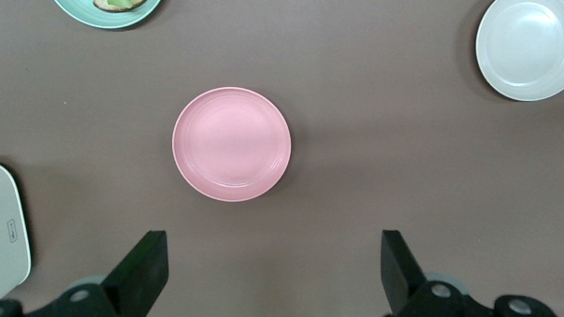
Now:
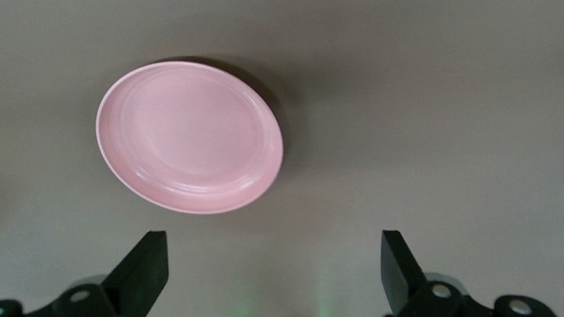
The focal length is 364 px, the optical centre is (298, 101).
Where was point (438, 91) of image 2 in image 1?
[386, 112]
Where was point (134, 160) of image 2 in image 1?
[190, 158]
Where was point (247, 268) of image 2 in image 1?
[256, 265]
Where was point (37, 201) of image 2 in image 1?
[110, 196]
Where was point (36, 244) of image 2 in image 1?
[96, 238]
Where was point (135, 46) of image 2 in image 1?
[205, 80]
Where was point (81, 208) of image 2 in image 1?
[140, 203]
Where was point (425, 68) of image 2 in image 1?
[376, 97]
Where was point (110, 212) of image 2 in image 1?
[161, 207]
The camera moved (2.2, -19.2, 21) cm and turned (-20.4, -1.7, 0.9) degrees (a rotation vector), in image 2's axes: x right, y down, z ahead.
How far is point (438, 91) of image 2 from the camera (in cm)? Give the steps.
Match in image 1: (386, 112)
Lens distortion: small
With the camera's turn undone = (386, 112) rotated by (20.4, 1.7, -0.9) degrees = (402, -24)
Shift in y = -24 - 91 = -115 px
Pixels from centre = -24 - 101 = -125 px
Depth = (focal length · move down - pixels from centre · move ahead) / shift = (364 · (-19.2) - (-125) · 21) / (-115) = (-6988.8 - (-2625)) / (-115) = -4363.8 / (-115) = 37.9 cm
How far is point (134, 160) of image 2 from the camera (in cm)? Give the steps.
Match in image 1: (190, 158)
Lens distortion: small
With the camera's turn undone = (190, 158) rotated by (20.4, 1.7, -0.9) degrees = (201, 29)
Shift in y = 29 - 160 = -131 px
Pixels from centre = 29 - 101 = -72 px
Depth = (focal length · move down - pixels from centre · move ahead) / shift = (364 · (-19.2) - (-72) · 21) / (-131) = (-6988.8 - (-1512)) / (-131) = -5476.8 / (-131) = 41.8 cm
